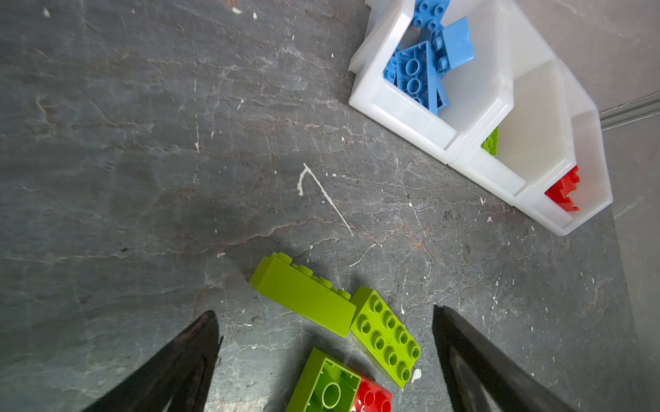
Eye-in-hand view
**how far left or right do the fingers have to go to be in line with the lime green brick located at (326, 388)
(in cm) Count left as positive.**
+0.1

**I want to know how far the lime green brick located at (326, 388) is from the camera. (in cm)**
14.4

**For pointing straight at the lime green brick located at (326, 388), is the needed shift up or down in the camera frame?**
down

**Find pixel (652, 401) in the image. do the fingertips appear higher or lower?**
higher

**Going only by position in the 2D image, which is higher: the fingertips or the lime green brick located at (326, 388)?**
the fingertips

